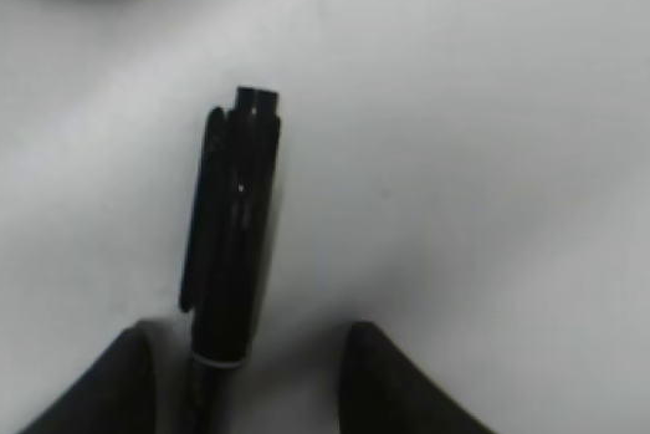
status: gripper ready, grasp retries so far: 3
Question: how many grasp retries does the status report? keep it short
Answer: 3 retries

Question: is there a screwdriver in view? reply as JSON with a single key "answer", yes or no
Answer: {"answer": "no"}

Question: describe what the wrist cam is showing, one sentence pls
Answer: A black pen with a clip lies on a plain pale grey surface, with two dark, blurry gripper fingertips at the bottom edge.

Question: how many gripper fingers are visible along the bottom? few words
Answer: Two fingers

Question: How far apart are the jaw tips and the pen at 234,220?
Answer: 37 millimetres

